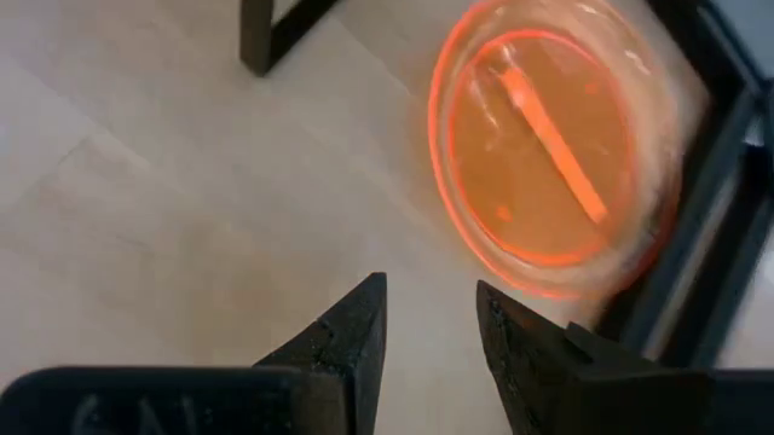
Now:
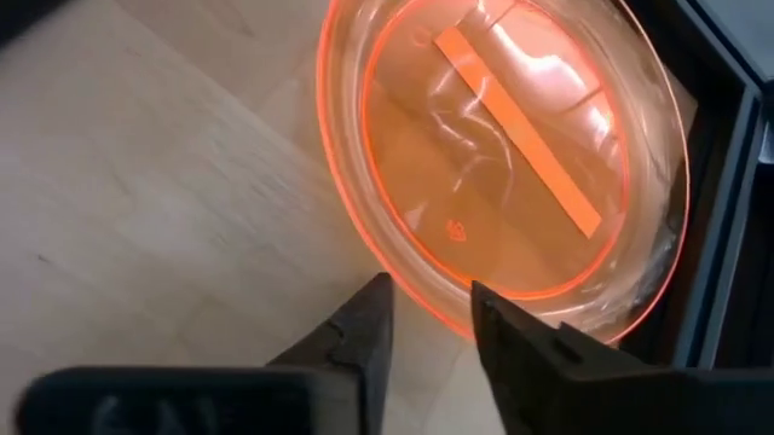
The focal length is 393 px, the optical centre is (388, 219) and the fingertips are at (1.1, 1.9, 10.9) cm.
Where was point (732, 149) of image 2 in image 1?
[721, 138]
